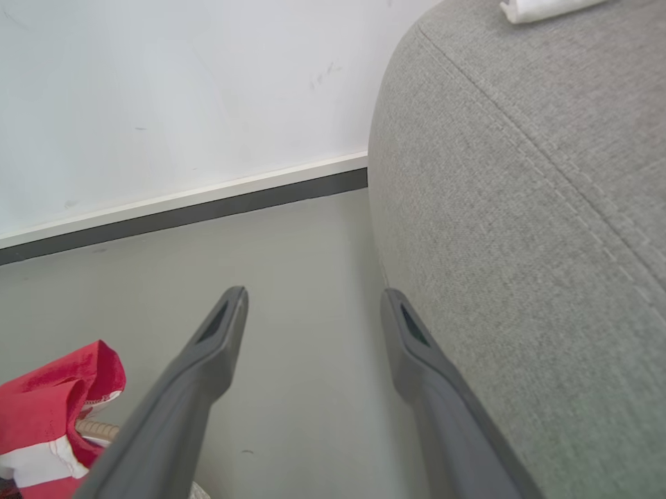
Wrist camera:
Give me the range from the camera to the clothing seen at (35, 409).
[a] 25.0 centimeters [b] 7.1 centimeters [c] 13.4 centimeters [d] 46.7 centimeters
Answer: a
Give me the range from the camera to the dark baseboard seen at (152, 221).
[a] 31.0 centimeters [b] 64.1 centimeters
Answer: b
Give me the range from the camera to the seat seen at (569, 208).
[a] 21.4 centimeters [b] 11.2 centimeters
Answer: b
